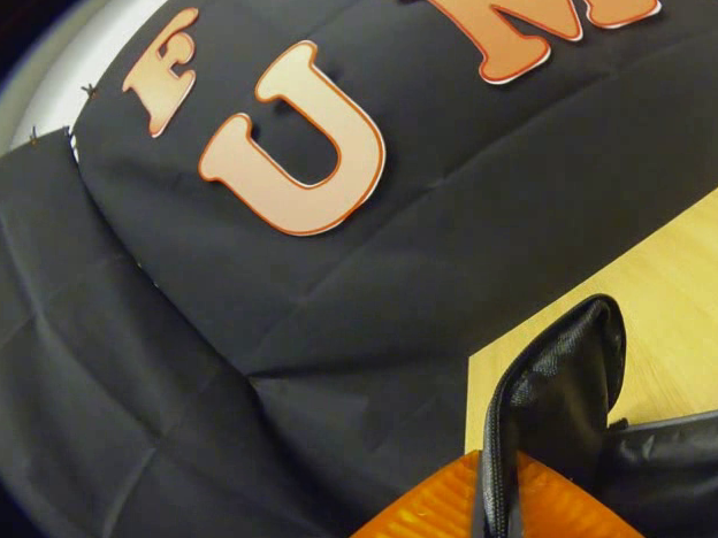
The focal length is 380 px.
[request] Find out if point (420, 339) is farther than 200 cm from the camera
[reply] no
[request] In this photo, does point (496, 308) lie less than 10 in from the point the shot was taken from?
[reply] no
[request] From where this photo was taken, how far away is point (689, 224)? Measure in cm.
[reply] The camera is separated from point (689, 224) by 44.7 cm.
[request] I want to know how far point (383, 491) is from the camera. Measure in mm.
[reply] Measured from the camera, point (383, 491) is 728 mm away.
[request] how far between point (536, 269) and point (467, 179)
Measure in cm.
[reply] The direct distance between point (536, 269) and point (467, 179) works out to 22.8 cm.
